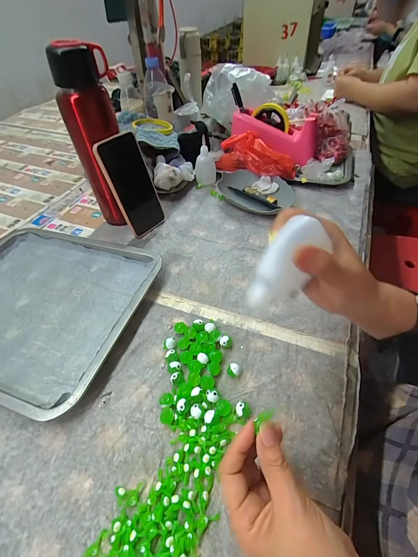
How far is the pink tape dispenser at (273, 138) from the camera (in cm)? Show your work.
Edges: (231, 134), (317, 142)
Real size ≈ 19.5 cm
Apparent size = sqrt((317 - 231)^2 + (142 - 134)^2) = 86 px
Focal length ≈ 270 px
Depth = focal length * real size / apparent size = 270 * 19.5 / 86 = 61.2 cm
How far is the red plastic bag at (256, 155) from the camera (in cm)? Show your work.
Edges: (216, 162), (295, 173)
Real size ≈ 17.2 cm
Apparent size = sqrt((295 - 216)^2 + (173 - 162)^2) = 80 px
Depth = focal length * real size / apparent size = 270 * 17.2 / 80 = 58.0 cm
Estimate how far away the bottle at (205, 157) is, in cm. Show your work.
Edges: (203, 134), (208, 185)
Real size ≈ 11.4 cm
Apparent size = sqrt((208 - 203)^2 + (185 - 134)^2) = 51 px
Depth = focal length * real size / apparent size = 270 * 11.4 / 51 = 60.4 cm
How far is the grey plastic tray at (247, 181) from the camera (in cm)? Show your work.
Edges: (216, 184), (294, 201)
Real size ≈ 16.4 cm
Apparent size = sqrt((294 - 216)^2 + (201 - 184)^2) = 80 px
Depth = focal length * real size / apparent size = 270 * 16.4 / 80 = 55.4 cm
